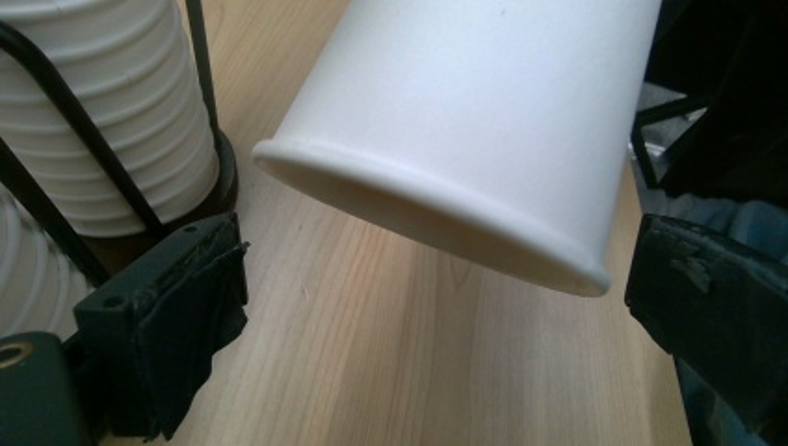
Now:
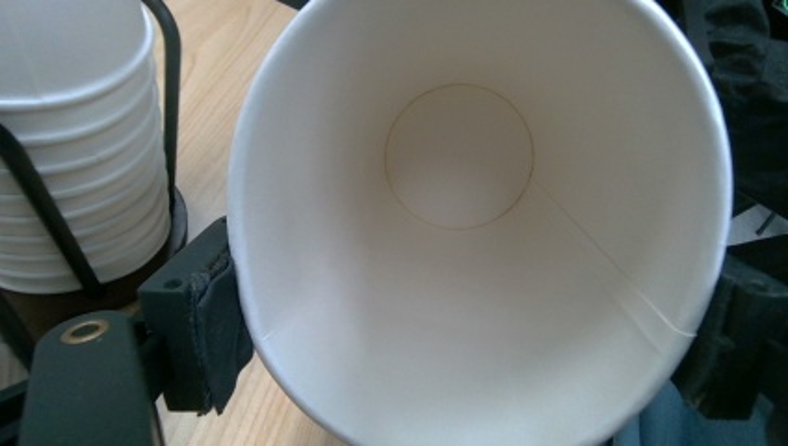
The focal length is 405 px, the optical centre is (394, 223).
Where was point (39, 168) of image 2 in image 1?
[75, 90]
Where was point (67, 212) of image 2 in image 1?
[114, 143]
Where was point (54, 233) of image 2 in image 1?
[105, 164]
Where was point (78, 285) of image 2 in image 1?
[142, 226]
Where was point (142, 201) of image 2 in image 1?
[185, 133]
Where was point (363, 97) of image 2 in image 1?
out of view
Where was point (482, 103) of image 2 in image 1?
out of view
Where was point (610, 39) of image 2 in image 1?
out of view
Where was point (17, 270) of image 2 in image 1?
[85, 213]
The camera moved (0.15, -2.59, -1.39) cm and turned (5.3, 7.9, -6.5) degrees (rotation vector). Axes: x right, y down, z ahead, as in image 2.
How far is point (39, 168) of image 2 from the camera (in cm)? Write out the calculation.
Match in image 1: (75, 90)
Lens distortion: small
Corrected for the turn = (75, 90) rotated by (-5.3, -7.9, 6.5) degrees = (4, 75)
Disparity in y = 75 − 168 = -93 px
Pixels from centre = 75 − 223 = -148 px
Depth = (focal length × move down − pixels from centre × move ahead) / disparity = (405 × (-2.59) − (-148) × (-1.39)) / (-93) = (-1048.95 − 205.72) / (-93) = -1254.67 / (-93) = 13.5 cm
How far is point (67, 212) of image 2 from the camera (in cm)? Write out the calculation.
Match in image 1: (114, 143)
Lens distortion: small
Corrected for the turn = (114, 143) rotated by (-5.3, -7.9, 6.5) degrees = (39, 137)
Disparity in y = 137 − 212 = -75 px
Pixels from centre = 137 − 223 = -86 px
Depth = (focal length × move down − pixels from centre × move ahead) / disparity = (405 × (-2.59) − (-86) × (-1.39)) / (-75) = (-1048.95 − 119.54) / (-75) = -1168.49 / (-75) = 15.6 cm
